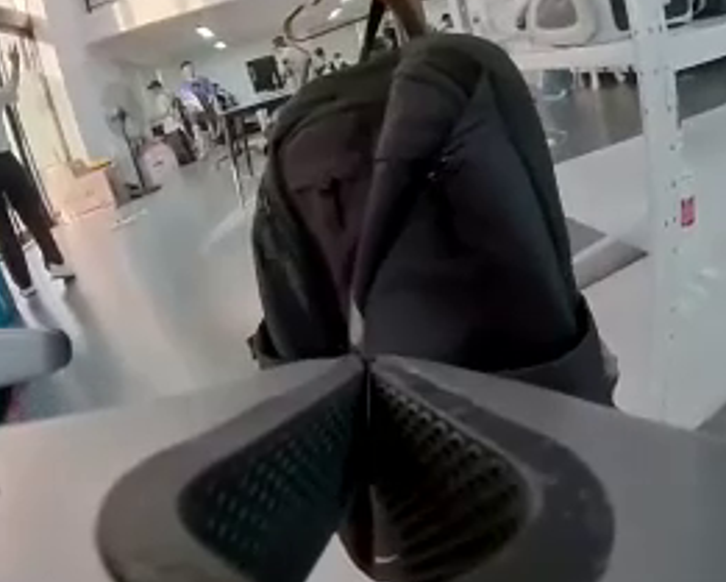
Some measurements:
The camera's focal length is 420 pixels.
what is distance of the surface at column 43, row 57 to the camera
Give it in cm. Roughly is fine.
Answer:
456
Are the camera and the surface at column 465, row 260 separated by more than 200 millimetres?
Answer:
Yes.
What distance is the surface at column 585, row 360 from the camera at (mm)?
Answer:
280
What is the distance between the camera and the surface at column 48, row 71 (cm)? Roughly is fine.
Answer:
466
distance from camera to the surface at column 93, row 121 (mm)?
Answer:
5089
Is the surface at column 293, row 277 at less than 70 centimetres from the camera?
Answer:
Yes.
